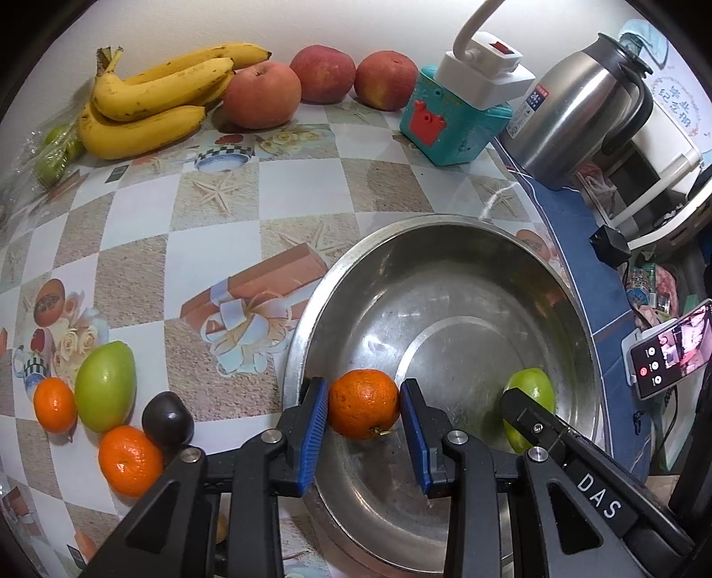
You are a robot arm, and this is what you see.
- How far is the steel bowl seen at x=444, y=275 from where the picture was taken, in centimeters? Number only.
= 18.4
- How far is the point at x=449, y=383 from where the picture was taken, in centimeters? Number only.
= 16.5
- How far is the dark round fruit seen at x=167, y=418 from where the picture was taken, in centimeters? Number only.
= 10.2
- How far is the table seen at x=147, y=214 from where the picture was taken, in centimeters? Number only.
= 14.8
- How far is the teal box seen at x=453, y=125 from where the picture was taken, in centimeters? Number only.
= 18.7
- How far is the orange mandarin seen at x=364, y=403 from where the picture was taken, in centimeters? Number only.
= 11.2
